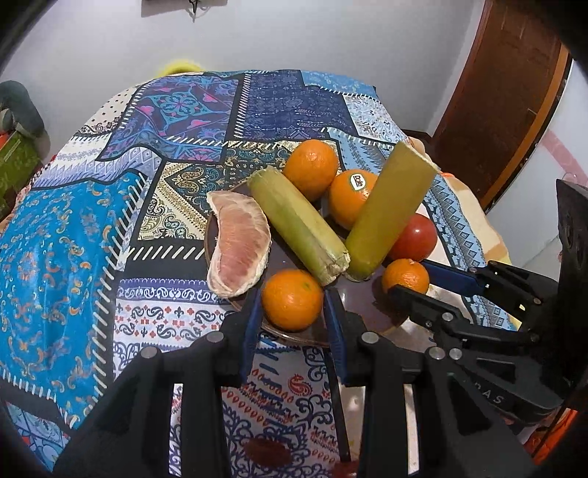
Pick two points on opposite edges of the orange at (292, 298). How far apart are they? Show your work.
True size ≈ 3.7 cm
Edges: (292, 269), (292, 332)
Apparent size = 332 - 269 = 63 px
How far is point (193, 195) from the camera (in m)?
0.216
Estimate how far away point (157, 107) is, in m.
0.267
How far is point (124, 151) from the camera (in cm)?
21.1
